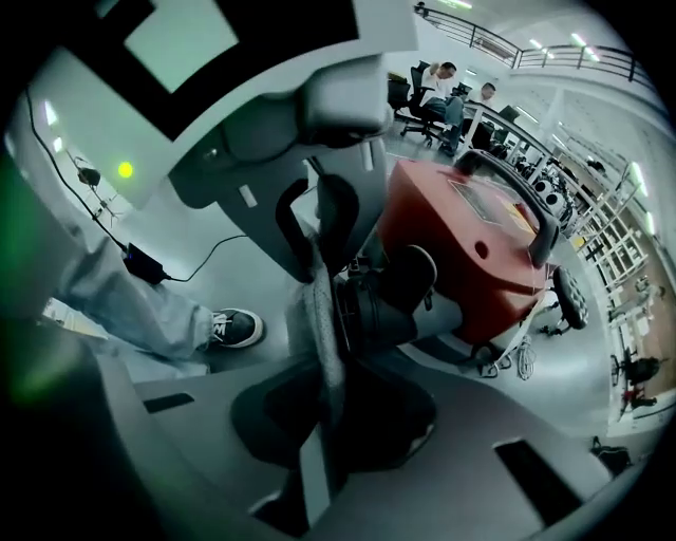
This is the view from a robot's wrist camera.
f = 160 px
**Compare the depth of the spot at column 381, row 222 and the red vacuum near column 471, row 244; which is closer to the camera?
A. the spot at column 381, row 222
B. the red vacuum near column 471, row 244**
B.

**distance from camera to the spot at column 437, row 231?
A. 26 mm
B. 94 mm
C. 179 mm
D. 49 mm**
B.

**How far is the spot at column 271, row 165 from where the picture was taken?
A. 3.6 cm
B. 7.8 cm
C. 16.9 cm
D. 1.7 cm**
B.

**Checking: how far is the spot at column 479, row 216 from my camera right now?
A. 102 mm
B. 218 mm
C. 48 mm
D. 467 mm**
A.

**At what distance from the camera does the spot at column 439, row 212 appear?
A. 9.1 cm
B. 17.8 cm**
A.

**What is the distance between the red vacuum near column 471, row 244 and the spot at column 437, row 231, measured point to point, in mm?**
23 mm

